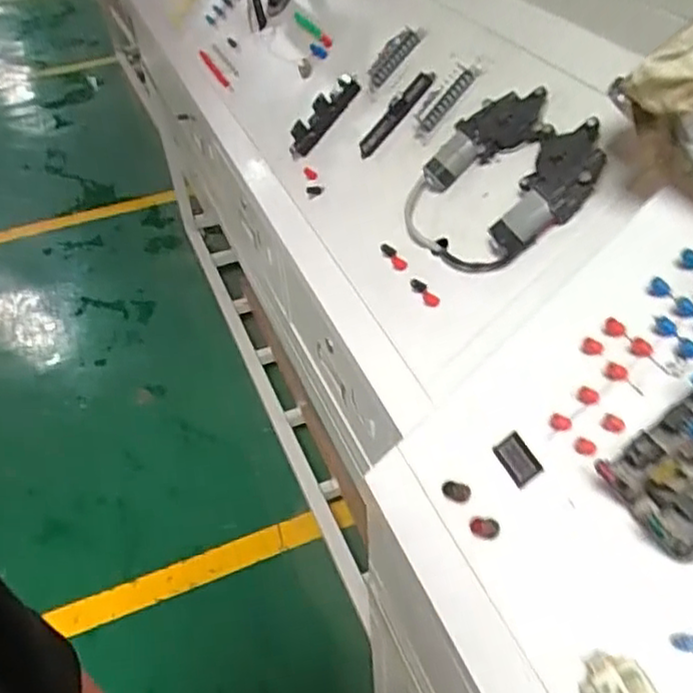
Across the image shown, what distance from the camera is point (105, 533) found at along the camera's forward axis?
1.880 m

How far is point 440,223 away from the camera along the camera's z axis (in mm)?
811

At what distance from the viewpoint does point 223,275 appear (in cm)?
232.3

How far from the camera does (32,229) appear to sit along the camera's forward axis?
2.656 meters

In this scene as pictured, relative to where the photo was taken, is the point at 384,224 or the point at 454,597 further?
the point at 384,224

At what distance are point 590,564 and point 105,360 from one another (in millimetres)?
1953

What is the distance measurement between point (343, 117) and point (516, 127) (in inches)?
12.20

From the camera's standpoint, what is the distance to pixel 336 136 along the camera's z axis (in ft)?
3.306

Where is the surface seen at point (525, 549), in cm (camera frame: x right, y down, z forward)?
(15.4, 17.5, 58.0)

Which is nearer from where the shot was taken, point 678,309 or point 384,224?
point 678,309

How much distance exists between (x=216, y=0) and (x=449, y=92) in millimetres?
744

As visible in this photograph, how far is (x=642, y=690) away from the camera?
46.5 cm

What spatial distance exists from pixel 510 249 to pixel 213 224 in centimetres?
195.0

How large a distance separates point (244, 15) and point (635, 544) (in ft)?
3.409

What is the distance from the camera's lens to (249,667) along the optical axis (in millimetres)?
1678

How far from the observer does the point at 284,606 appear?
5.590 ft

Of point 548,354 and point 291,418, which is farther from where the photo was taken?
point 291,418

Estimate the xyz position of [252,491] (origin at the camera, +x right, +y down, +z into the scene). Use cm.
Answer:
(-27.4, 42.4, 197.4)

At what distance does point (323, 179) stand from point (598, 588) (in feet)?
2.278

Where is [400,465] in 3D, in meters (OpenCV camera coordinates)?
(0.054, 0.121, 0.685)

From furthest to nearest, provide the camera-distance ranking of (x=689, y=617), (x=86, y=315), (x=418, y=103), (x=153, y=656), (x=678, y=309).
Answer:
1. (x=86, y=315)
2. (x=153, y=656)
3. (x=418, y=103)
4. (x=678, y=309)
5. (x=689, y=617)

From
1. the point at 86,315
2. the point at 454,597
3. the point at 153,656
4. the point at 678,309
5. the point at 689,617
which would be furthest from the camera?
the point at 86,315

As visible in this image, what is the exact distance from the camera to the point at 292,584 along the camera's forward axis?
1.716 meters
